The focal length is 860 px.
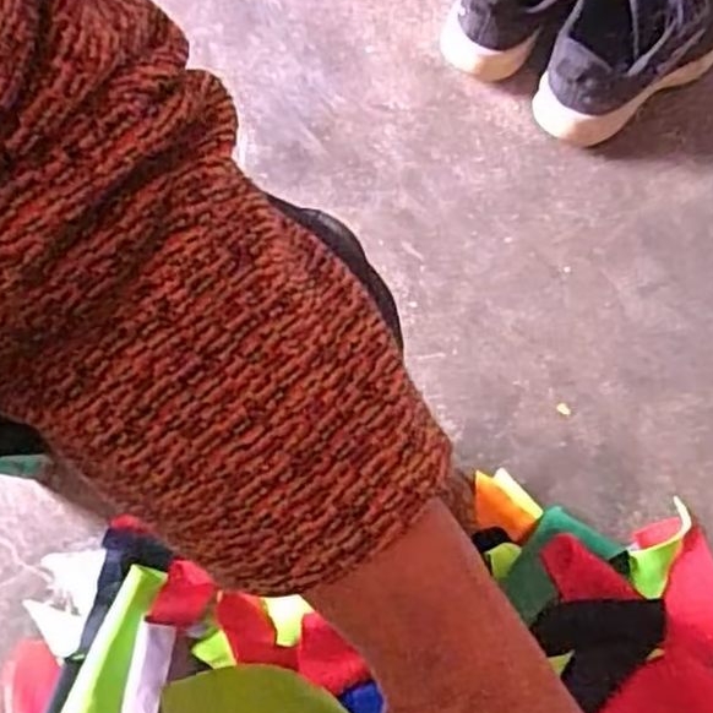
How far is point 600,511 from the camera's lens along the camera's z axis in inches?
28.56

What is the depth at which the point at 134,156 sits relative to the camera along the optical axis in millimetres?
243

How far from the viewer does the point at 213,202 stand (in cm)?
25.7

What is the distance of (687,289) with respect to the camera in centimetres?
78.4

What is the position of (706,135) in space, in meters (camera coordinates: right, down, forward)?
(0.342, -0.216, 0.822)

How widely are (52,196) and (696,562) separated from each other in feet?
2.08

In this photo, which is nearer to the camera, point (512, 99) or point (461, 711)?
point (461, 711)

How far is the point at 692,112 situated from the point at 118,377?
0.74 metres

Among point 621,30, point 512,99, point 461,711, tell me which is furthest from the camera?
point 512,99

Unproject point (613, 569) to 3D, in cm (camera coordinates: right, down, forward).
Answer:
(20.7, 17.2, 69.4)

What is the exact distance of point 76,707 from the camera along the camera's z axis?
26.30 inches

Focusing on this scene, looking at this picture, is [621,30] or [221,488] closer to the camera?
[221,488]

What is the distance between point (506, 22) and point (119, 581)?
1.951 feet

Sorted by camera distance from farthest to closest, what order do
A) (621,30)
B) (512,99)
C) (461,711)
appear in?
1. (512,99)
2. (621,30)
3. (461,711)

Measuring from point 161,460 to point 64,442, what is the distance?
0.03 m

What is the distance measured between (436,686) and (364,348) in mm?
100

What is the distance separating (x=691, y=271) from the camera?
0.79 metres

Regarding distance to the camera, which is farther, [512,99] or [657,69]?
[512,99]

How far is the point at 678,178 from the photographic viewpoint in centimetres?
81.4

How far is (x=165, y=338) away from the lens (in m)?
0.25

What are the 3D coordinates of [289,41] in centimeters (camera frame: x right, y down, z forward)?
(-6.6, -31.4, 85.2)

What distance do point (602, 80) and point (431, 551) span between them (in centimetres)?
62.1

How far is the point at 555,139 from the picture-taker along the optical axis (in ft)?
2.66
